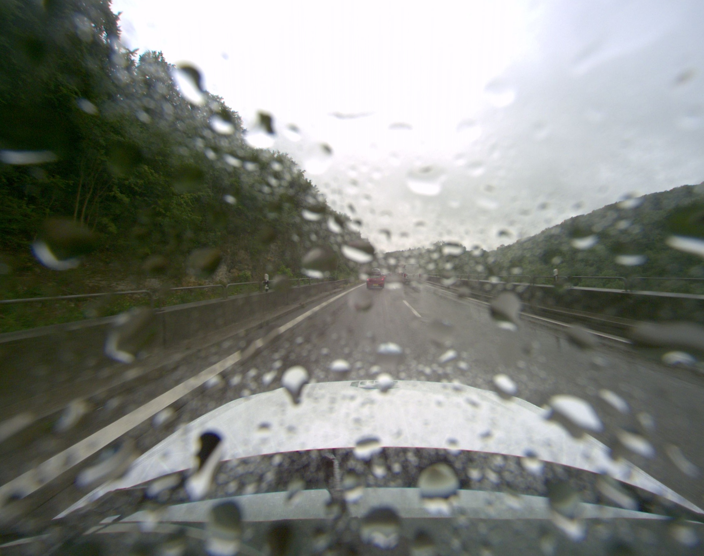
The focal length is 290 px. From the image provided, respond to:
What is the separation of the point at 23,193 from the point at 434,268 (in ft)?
218

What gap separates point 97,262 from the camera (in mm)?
19398

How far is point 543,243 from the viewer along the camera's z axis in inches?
420

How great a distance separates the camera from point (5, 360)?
3.35 m

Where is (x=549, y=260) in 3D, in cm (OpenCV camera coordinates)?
(757, -66, 1061)

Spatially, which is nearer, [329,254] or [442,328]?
[442,328]

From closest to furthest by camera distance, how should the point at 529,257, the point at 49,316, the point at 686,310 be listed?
the point at 686,310, the point at 49,316, the point at 529,257

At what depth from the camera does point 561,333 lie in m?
6.72

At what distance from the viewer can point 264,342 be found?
6662 mm

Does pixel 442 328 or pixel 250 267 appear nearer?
pixel 442 328

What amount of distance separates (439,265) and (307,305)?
6283cm

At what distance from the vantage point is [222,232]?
87.0ft

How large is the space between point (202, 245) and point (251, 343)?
67.4 feet

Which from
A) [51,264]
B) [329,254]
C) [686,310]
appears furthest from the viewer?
[329,254]

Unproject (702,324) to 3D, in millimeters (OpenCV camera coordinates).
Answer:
(7391, 979, 5663)

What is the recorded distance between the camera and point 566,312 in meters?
9.11

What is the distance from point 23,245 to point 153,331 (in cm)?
2009

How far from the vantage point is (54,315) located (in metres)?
12.8

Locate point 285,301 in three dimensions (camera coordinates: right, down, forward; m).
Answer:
(-2.83, 0.99, 12.84)

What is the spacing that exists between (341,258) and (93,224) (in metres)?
37.6

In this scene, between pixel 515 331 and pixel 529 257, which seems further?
pixel 529 257

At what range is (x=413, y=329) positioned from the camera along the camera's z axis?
7650 millimetres

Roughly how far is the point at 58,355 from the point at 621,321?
10.9 meters
